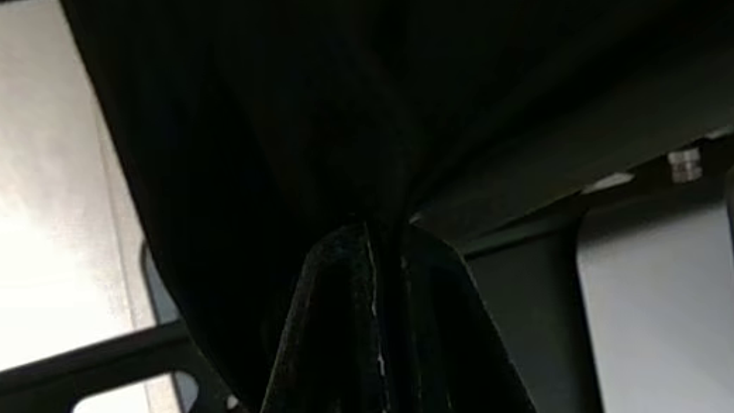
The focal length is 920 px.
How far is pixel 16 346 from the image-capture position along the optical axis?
0.737 m

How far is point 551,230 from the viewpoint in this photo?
257 mm

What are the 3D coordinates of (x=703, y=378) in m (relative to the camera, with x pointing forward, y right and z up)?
(0.274, 0.098, -0.051)

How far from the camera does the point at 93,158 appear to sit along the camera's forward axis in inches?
28.85

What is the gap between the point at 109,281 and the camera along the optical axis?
0.748 metres

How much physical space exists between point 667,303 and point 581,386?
35 millimetres

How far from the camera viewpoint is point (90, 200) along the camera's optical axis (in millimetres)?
735

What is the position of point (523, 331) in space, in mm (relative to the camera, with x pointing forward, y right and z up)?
(252, 42, -35)

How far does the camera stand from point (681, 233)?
0.266 metres

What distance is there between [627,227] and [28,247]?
0.583 meters

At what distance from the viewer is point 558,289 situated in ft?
0.835

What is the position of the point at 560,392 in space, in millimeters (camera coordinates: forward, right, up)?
(260, 54, -53)

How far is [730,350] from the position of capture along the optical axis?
276 millimetres

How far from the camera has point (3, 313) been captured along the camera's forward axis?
73.0 centimetres
